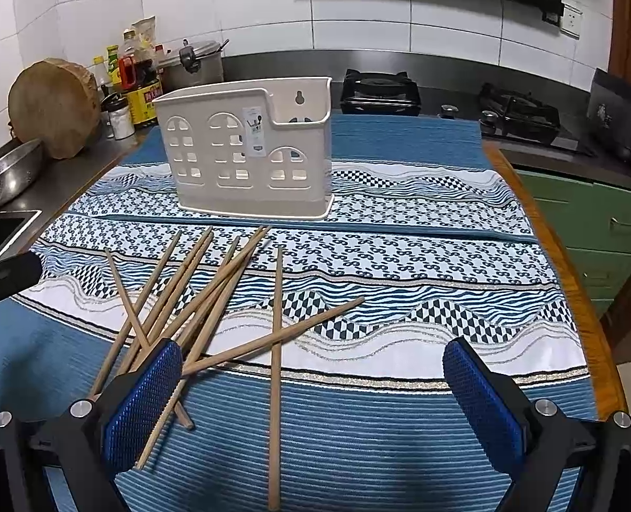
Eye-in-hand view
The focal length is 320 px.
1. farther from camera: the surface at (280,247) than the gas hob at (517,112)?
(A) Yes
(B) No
(B) No
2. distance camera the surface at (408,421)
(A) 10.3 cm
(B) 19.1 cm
(B) 19.1 cm
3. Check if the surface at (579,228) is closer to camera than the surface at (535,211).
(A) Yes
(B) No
(B) No
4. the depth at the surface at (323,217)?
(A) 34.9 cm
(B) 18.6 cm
(A) 34.9 cm
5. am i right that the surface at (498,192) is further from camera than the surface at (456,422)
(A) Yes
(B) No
(A) Yes
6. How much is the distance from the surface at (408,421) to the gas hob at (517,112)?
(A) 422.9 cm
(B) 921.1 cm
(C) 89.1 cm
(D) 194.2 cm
(C) 89.1 cm
